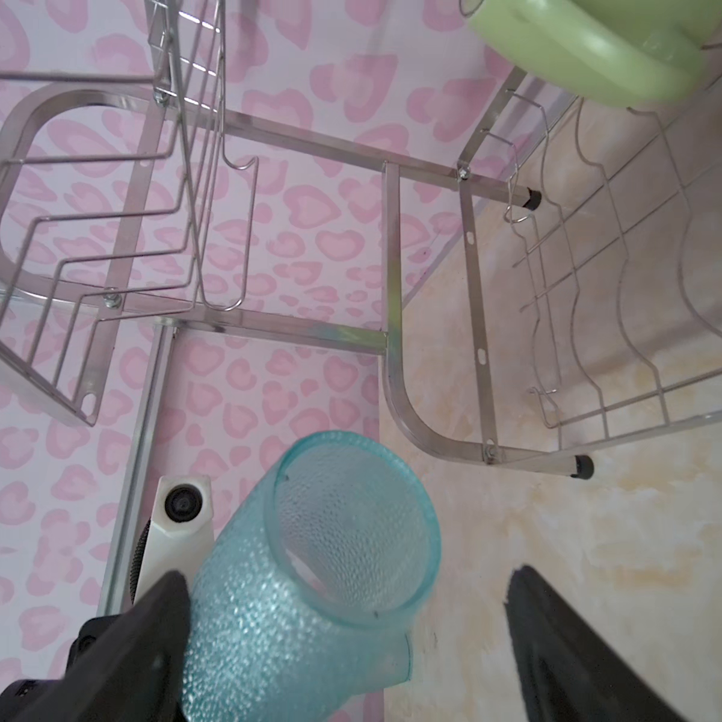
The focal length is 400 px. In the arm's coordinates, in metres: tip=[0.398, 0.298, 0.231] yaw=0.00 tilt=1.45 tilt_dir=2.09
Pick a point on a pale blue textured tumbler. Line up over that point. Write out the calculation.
Pale blue textured tumbler: at (288, 650)
Where the gripper would land: right of the picture
Error right in the picture ≈ -0.020 m
Error up in the picture ≈ -0.010 m
Picture right, in the arm's axes = (cos(yaw), sin(yaw)) = (cos(0.00), sin(0.00)) = (1.000, 0.000)
Picture up, in the arm's axes = (-sin(yaw), cos(yaw)) = (0.000, 1.000)
Move = error right × picture right + error up × picture up = -0.020 × (1.000, 0.000) + (-0.010) × (0.000, 1.000) = (-0.020, -0.010) m
New position = tip + move = (0.398, 0.298) + (-0.020, -0.010) = (0.378, 0.288) m
Distance to move = √((-0.020)² + (-0.010)²) = 0.022 m
Lined up already (within 0.02 m)? 0.022 ≥ 0.02, so no
